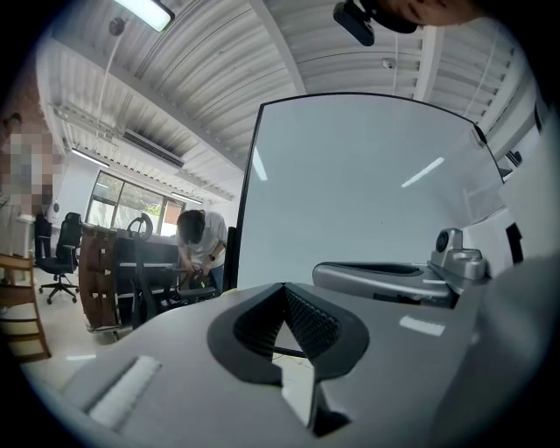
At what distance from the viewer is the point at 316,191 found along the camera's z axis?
1.072 feet

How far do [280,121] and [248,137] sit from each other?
2106mm

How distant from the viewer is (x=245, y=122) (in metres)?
1.746

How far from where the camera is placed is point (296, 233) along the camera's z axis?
0.317 metres

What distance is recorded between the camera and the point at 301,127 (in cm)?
39.1

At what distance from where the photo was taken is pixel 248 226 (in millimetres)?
357

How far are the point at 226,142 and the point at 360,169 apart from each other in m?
2.645

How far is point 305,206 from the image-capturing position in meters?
0.326

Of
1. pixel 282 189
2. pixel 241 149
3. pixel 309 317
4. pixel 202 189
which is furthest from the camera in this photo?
pixel 202 189

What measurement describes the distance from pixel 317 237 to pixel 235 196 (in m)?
4.509

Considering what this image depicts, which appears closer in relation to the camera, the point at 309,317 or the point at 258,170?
the point at 309,317

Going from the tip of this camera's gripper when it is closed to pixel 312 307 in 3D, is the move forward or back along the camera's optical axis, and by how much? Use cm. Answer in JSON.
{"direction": "back", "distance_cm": 3.4}

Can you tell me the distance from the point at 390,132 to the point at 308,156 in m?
0.292

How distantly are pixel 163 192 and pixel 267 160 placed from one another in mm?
5139

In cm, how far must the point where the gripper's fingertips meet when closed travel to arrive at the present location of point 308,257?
19.6

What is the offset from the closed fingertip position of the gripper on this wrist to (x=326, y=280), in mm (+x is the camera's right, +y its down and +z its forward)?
(31, -4, -6)

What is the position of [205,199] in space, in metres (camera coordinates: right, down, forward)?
(-2.811, -0.835, 4.444)

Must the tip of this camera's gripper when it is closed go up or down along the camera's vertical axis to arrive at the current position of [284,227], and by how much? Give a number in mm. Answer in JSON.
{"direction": "up", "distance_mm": 40}

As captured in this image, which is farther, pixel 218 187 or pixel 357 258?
pixel 218 187

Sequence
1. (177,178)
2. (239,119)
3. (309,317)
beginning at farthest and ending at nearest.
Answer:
(177,178)
(239,119)
(309,317)

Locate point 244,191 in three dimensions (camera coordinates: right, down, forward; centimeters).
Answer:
(-11.2, -9.6, 38.8)

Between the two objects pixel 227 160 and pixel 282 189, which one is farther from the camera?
pixel 227 160

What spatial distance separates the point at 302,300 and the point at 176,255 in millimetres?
1801

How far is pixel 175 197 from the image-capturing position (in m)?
3.813

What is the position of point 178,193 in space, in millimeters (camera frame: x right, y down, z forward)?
(-3503, -983, 3804)

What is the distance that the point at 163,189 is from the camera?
11.338 feet

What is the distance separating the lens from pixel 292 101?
0.442 m
